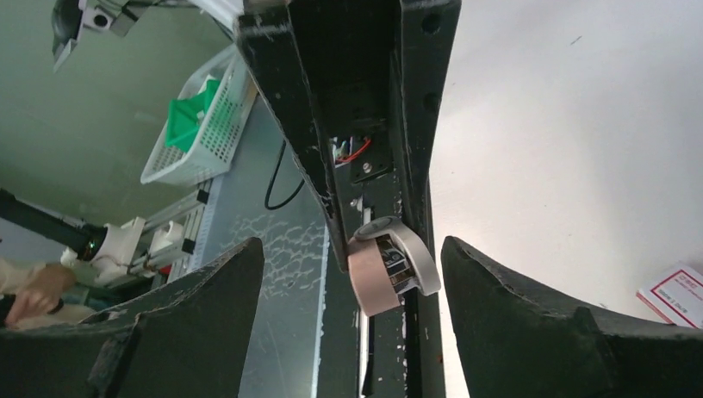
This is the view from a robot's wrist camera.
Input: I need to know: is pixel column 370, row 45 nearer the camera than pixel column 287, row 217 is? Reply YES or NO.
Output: YES
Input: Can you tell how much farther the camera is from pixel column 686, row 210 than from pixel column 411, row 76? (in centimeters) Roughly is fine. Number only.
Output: 14
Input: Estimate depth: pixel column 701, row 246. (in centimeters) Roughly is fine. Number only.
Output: 27
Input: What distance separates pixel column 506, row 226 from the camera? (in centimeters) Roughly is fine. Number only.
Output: 37
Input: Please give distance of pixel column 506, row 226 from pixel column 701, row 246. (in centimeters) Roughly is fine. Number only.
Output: 15
